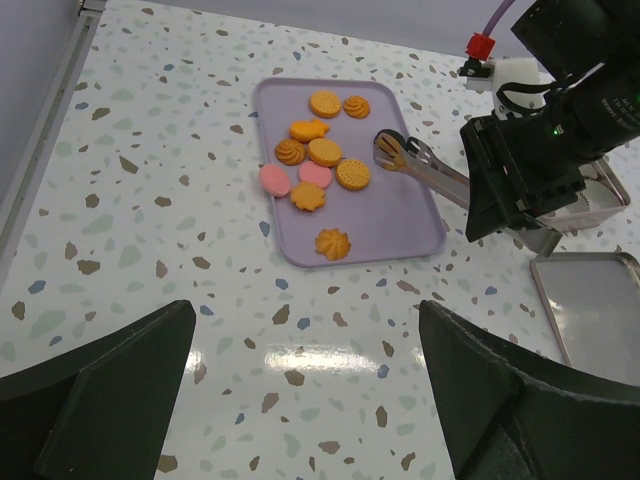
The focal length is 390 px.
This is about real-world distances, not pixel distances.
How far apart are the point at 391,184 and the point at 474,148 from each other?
0.629 feet

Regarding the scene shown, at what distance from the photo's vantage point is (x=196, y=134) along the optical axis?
512 mm

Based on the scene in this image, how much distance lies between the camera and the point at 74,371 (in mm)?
80

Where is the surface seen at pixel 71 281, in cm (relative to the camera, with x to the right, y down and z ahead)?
(-26.0, 3.9, 39.3)

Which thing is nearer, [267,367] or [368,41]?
[267,367]

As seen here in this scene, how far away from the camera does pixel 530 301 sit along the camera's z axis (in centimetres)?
50.6

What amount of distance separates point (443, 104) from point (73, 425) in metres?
0.682

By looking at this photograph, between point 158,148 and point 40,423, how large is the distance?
47.6cm

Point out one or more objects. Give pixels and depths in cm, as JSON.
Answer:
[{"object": "black cookie", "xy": [388, 138], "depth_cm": 46.5}, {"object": "lilac tray", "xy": [395, 228], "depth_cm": 50.9}, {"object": "metal lid", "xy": [596, 310], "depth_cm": 52.2}, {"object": "square tin", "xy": [605, 196], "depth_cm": 57.8}, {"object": "cookies", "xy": [324, 161], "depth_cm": 51.3}]

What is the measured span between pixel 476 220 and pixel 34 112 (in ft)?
1.824

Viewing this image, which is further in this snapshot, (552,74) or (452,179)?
(452,179)

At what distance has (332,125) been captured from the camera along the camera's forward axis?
56.9cm

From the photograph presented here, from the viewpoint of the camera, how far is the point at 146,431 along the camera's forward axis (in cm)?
10.7

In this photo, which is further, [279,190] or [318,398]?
[279,190]

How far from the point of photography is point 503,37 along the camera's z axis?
2.378 ft

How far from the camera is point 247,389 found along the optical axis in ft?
1.256

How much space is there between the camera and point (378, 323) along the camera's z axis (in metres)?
0.446

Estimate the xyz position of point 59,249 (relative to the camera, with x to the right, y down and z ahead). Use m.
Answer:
(-0.280, 0.007, 0.405)
